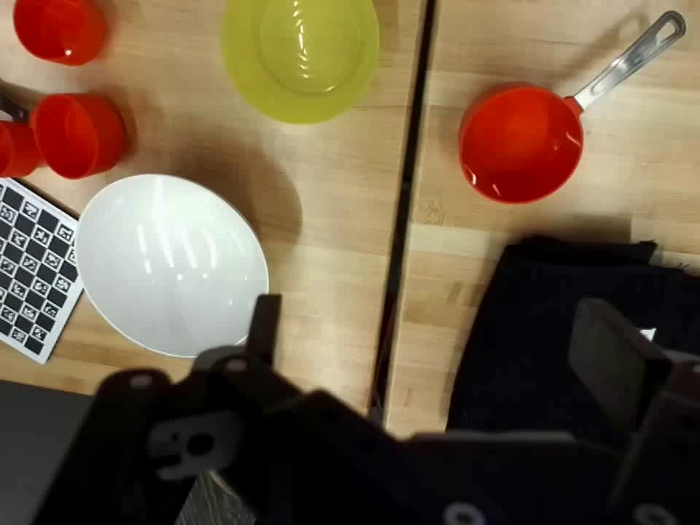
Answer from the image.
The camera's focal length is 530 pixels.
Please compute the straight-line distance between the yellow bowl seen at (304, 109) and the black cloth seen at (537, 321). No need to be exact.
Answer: Approximately 27 cm
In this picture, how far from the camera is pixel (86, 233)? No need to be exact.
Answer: Approximately 46 cm
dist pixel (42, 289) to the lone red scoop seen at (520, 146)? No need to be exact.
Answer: Approximately 50 cm
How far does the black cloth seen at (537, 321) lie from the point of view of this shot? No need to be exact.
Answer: Approximately 47 cm
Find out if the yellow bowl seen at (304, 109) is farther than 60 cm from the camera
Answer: No
